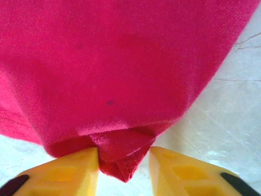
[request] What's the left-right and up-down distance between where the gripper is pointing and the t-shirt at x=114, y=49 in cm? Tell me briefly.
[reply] 0 cm left and 6 cm up, then it's aligned.
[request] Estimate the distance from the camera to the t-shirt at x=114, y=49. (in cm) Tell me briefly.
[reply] 7 cm.
